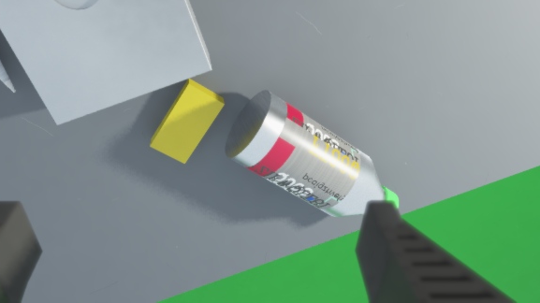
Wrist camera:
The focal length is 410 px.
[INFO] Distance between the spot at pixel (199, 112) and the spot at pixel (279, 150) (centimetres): 7
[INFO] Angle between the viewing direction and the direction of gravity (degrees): 29
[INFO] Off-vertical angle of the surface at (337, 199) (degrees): 77
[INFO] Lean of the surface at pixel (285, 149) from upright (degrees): 77
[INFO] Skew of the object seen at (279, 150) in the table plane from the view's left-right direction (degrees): 37
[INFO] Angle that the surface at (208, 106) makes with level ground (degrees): 0
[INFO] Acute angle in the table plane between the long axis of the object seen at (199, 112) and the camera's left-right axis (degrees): 55
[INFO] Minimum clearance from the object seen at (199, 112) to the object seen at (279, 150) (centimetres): 2
